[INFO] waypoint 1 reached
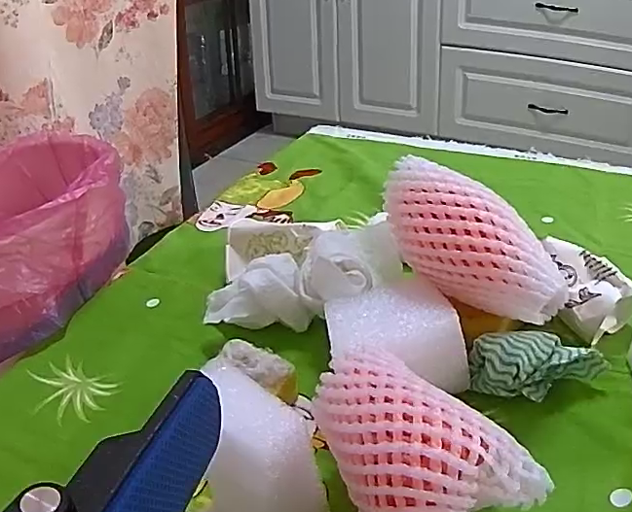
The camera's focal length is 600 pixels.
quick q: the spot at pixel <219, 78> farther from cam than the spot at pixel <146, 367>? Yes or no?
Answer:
Yes
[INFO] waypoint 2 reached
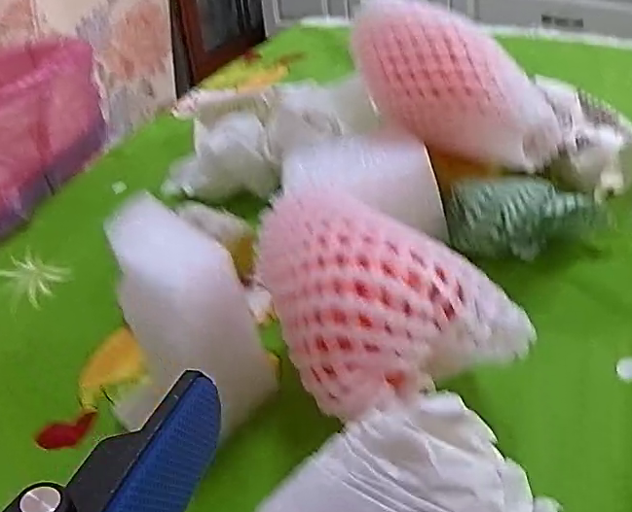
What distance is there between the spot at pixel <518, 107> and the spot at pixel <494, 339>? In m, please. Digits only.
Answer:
0.121
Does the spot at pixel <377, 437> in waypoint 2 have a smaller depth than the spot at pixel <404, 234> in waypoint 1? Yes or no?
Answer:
Yes
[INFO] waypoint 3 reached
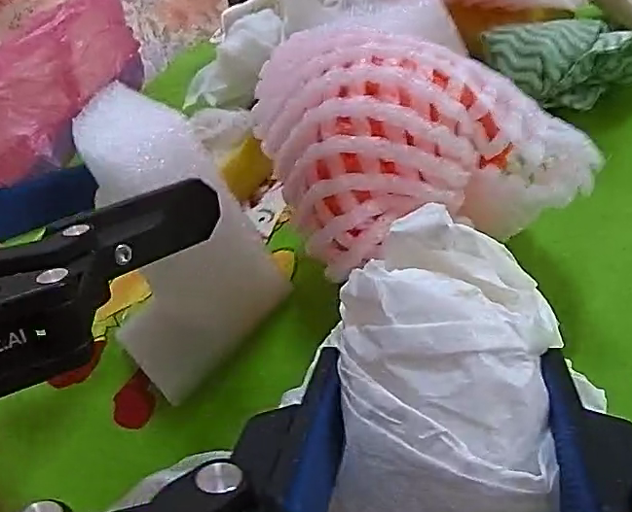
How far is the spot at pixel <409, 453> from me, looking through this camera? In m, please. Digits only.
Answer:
0.098
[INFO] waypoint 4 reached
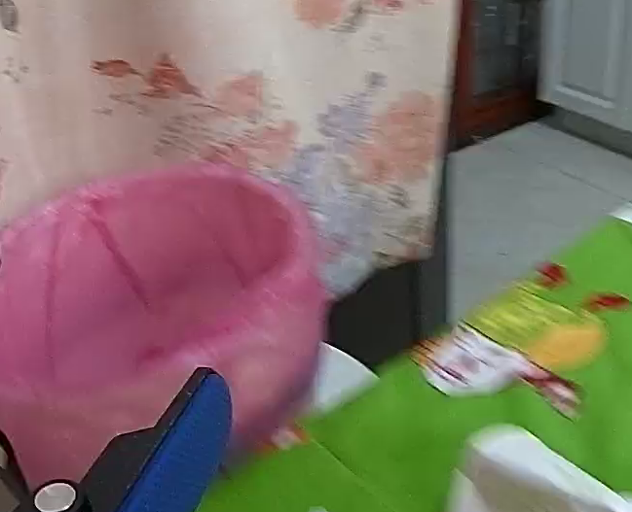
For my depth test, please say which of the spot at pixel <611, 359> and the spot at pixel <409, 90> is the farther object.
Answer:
spot at pixel <409, 90>
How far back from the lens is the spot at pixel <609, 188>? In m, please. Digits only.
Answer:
1.638
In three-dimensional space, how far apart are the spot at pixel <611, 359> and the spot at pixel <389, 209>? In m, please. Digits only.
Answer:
0.416
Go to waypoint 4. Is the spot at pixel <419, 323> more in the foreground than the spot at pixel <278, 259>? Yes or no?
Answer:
No
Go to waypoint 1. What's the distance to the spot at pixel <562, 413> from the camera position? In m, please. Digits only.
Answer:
0.320
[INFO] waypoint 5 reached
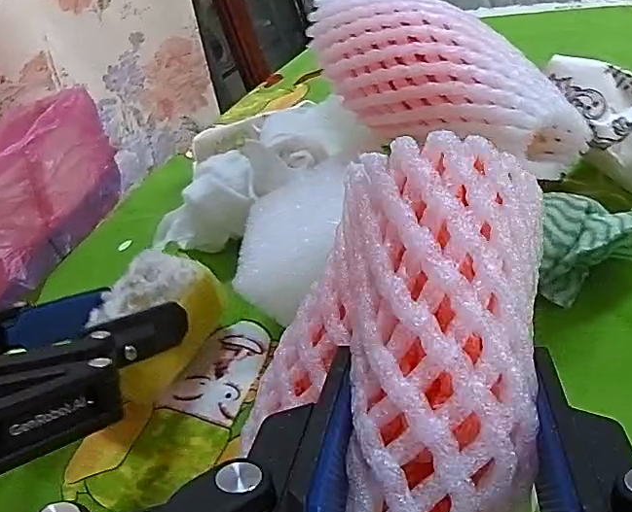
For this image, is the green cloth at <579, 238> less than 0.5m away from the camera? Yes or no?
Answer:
Yes
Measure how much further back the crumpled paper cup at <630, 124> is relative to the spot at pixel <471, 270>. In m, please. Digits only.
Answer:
0.107
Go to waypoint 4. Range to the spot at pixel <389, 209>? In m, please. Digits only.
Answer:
0.714
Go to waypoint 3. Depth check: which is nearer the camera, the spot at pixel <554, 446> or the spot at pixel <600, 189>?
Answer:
spot at pixel <554, 446>
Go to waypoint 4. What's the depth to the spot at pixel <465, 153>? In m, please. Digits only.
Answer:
1.929
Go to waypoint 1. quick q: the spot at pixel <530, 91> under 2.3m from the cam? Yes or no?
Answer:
Yes
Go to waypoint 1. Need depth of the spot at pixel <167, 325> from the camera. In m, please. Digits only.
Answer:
0.428
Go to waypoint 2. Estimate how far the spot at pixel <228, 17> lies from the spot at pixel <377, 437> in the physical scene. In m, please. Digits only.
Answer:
2.395
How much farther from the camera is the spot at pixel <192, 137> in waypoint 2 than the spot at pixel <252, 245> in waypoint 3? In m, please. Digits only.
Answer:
0.258
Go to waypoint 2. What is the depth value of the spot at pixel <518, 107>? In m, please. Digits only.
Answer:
0.254
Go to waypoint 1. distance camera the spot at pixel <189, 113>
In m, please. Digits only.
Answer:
2.242
